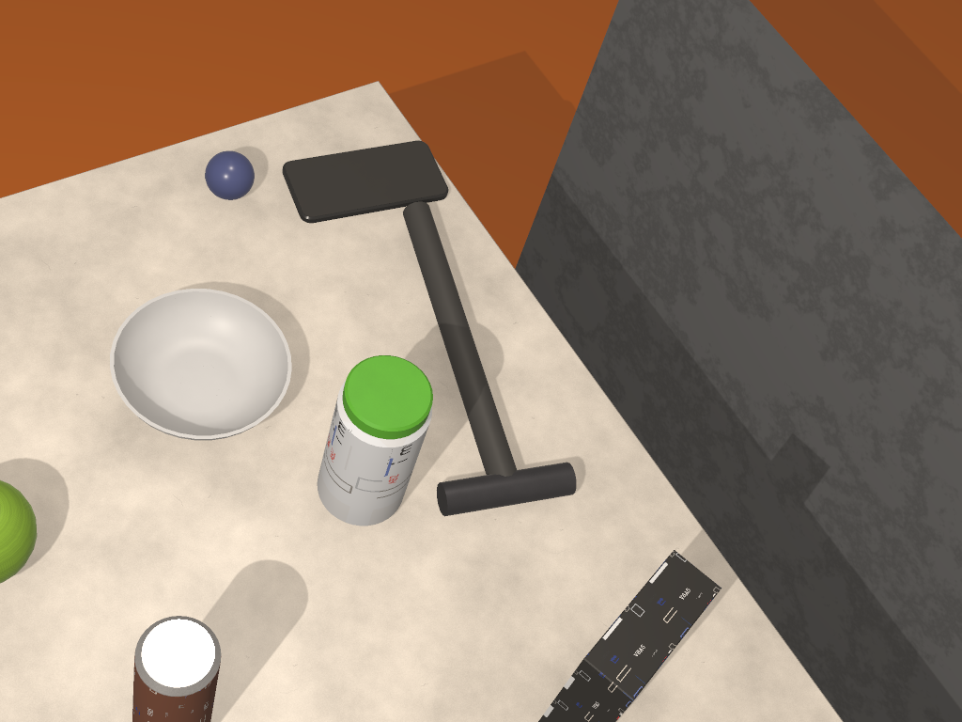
Give me the range from the camera to the can at x=176, y=671.
Answer: about 88.5 cm
What depth does the camera see the point at x=335, y=91 at?
Answer: about 218.9 cm
What depth would a depth sensor at the camera report for the point at x=854, y=71?
Answer: about 247.1 cm
How far does the camera sit from the ball at x=229, y=175?
Answer: about 123.0 cm
Say the depth of the bowl at x=200, y=364.
Answer: about 116.1 cm
